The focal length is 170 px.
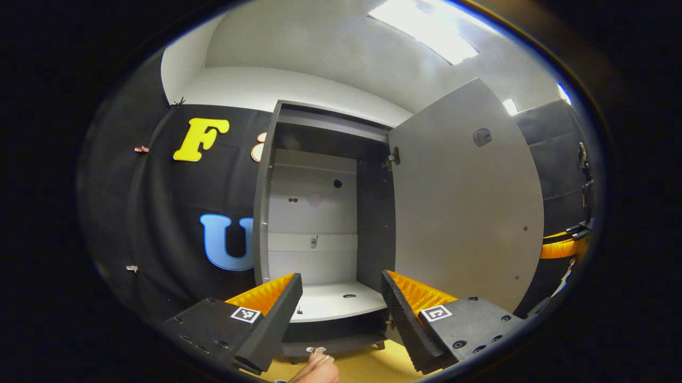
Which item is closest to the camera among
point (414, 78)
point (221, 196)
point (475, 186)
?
point (475, 186)

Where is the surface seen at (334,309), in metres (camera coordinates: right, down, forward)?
(-0.016, 0.376, 0.377)

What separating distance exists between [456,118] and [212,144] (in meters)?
1.027

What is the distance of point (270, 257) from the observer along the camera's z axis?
21.48 inches

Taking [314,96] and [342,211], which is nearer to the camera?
[342,211]

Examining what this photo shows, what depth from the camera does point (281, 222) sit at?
59.1 cm

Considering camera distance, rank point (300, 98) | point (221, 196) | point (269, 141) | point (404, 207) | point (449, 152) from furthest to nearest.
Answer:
1. point (300, 98)
2. point (221, 196)
3. point (404, 207)
4. point (269, 141)
5. point (449, 152)

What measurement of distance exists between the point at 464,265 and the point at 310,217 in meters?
0.536

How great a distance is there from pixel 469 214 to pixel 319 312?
1.490 ft

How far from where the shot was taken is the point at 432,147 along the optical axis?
0.341 m

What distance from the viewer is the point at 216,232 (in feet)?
2.006

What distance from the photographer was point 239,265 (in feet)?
2.033

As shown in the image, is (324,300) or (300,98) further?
(300,98)

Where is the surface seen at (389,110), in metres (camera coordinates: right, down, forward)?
(0.526, -1.004, 1.577)

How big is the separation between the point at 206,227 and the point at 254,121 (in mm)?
731

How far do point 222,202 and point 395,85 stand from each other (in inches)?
80.62

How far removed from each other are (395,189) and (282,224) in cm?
41.6

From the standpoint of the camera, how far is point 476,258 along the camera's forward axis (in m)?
0.211

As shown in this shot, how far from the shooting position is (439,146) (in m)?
0.323

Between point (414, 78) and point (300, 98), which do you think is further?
point (414, 78)

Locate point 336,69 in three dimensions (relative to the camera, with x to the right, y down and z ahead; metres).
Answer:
(-0.039, -1.494, 1.363)

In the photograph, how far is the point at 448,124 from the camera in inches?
11.44

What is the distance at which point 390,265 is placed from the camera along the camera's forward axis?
1.480 feet
